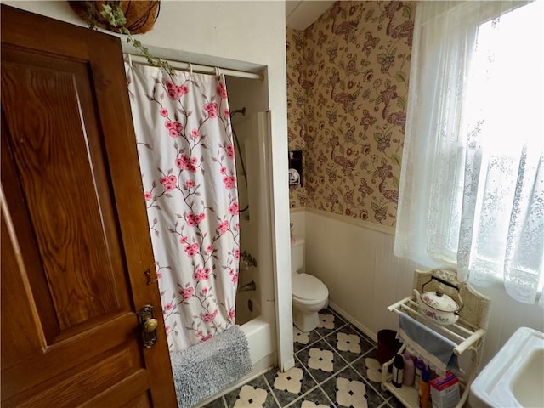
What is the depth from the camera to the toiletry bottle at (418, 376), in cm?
137.4
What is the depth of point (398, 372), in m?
1.378
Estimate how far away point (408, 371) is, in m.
1.373
